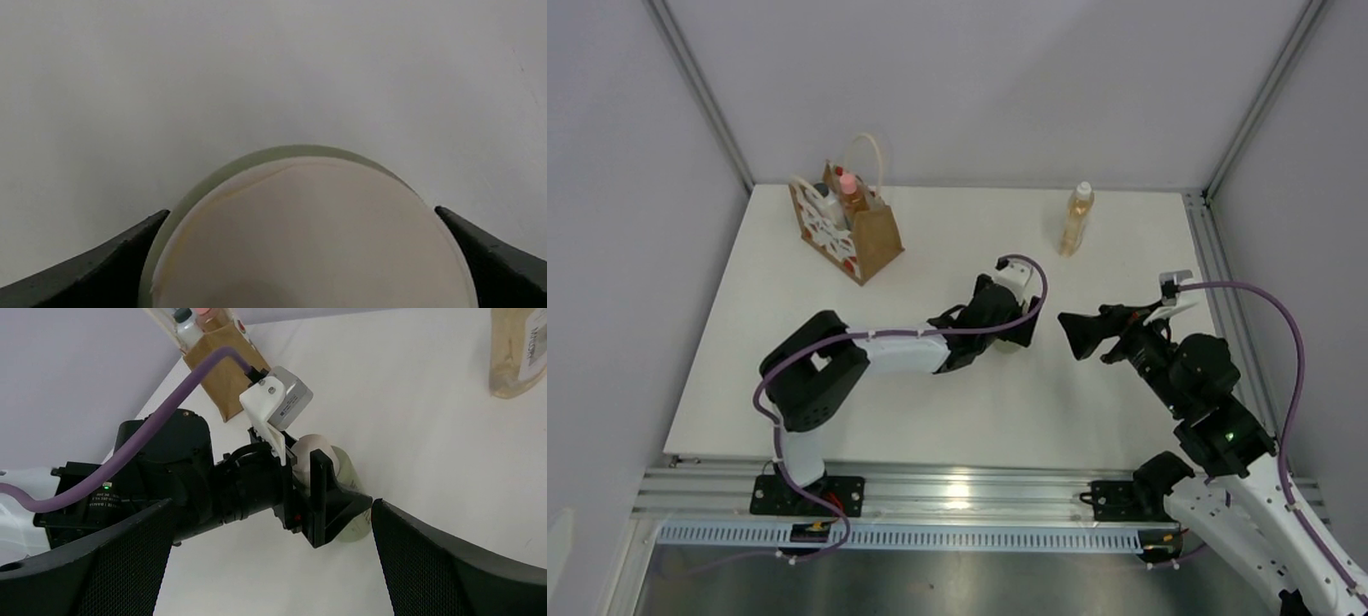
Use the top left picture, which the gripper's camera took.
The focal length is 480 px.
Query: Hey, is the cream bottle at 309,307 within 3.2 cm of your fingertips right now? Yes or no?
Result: no
